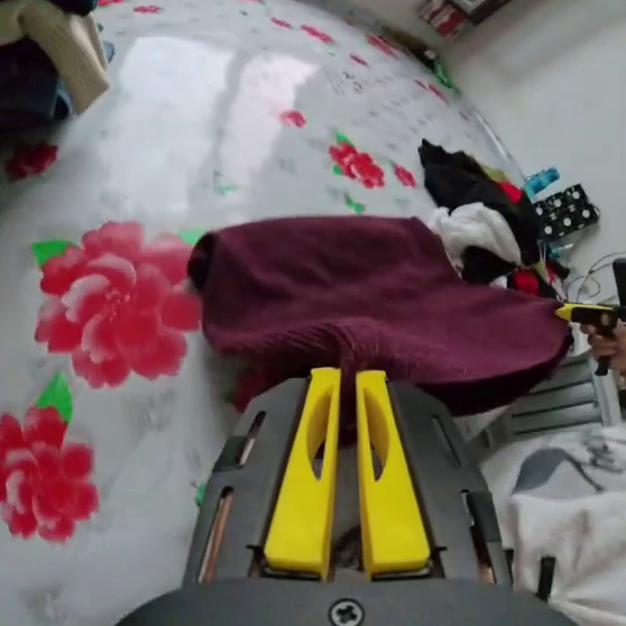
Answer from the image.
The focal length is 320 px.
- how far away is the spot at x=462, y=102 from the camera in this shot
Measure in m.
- 1.762 m
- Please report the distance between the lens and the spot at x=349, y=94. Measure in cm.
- 92.6 cm
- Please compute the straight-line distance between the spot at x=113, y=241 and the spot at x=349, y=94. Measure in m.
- 0.897 m
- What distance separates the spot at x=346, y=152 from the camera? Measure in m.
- 0.753 m
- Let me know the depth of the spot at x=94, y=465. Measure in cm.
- 28.4 cm
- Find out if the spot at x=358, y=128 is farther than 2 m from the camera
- No
